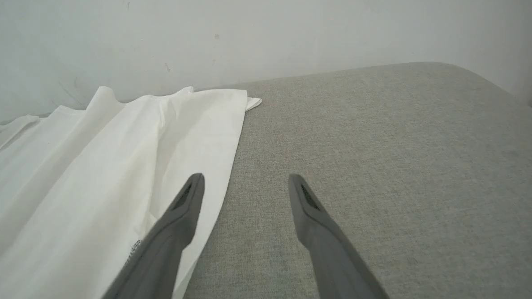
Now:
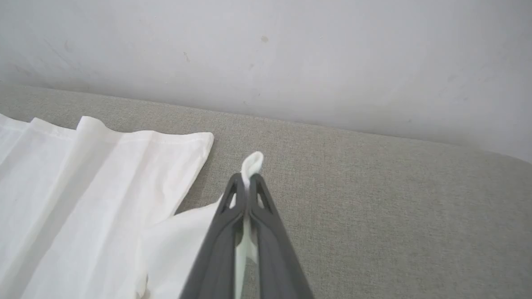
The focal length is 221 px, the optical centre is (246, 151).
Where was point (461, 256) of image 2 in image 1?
[396, 93]
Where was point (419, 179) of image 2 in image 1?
[353, 72]
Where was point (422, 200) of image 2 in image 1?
[357, 78]
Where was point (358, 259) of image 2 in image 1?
[315, 107]
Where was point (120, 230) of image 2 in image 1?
[131, 132]
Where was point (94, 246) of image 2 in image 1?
[111, 143]
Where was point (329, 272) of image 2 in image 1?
[295, 116]
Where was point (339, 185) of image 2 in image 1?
[293, 84]
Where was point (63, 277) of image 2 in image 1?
[87, 163]
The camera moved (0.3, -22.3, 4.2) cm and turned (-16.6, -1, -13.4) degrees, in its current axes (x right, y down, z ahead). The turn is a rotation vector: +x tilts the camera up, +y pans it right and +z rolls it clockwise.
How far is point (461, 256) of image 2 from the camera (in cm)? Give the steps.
Same point in image 1: (396, 93)
Lens distortion: too large to triangulate
Depth ≈ 22.4 cm
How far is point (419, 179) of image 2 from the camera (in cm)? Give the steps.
Same point in image 1: (353, 72)
Lens distortion: small
Without the rotation = (353, 72) rotated by (16.6, 1, 13.4) degrees = (400, 23)
Disparity in y = 23 - 179 = -156 px
Pixels from centre = 23 - 151 = -128 px
Depth = (focal length × move down - pixels from centre × move ahead) / disparity = (221 × (-22.3) - (-128) × 4.2) / (-156) = (-4928.3 - (-537.6)) / (-156) = -4390.7 / (-156) = 28.1 cm
